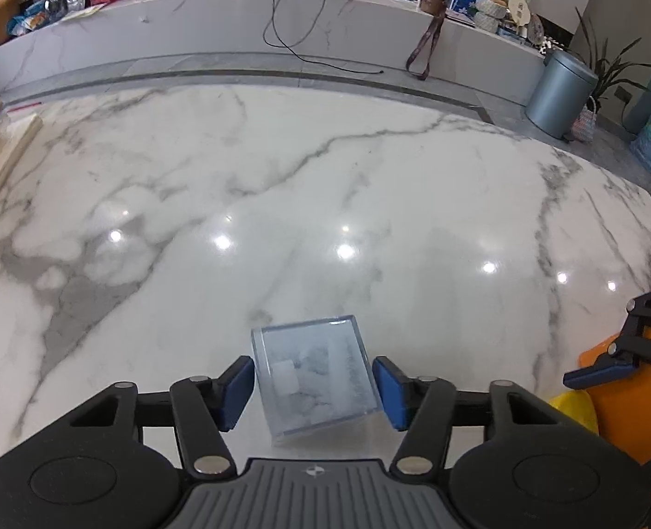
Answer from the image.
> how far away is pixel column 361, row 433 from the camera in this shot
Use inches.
6.4 inches.
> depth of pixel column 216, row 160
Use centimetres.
26.2 centimetres.
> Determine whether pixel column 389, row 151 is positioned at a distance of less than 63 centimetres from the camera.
Yep.
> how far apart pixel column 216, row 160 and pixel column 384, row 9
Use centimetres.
132.7 centimetres.
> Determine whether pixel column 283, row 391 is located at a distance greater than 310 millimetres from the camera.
Nope.
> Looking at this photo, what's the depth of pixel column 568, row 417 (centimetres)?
6.6 centimetres.
